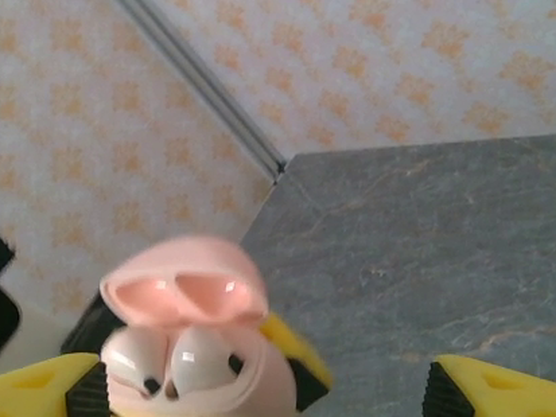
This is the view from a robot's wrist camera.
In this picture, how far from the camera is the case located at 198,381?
0.114 metres.
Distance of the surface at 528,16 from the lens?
0.524 metres.
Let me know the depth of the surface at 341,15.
0.645 metres.
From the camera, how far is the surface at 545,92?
0.585 metres.
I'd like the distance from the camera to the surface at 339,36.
0.676 metres.
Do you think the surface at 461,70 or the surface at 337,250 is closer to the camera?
The surface at 461,70.
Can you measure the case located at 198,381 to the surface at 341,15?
0.606 metres.
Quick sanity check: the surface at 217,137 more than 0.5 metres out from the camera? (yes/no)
Yes.
